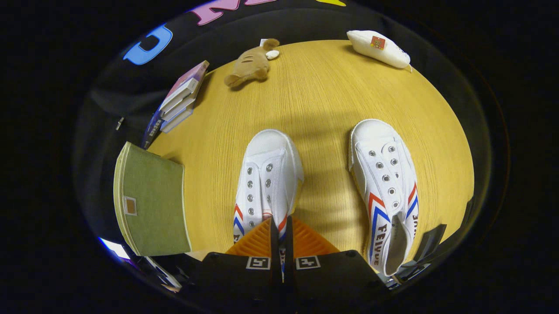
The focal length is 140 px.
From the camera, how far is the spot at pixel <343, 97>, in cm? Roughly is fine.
About 23 cm.
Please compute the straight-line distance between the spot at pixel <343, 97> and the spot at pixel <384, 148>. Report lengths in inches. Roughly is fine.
About 6 in.
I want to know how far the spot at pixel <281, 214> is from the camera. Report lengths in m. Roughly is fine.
About 0.13 m.
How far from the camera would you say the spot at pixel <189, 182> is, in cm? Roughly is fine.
About 29 cm.
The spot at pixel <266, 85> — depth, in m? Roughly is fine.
About 0.30 m.
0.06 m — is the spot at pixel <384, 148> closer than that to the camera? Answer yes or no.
No.
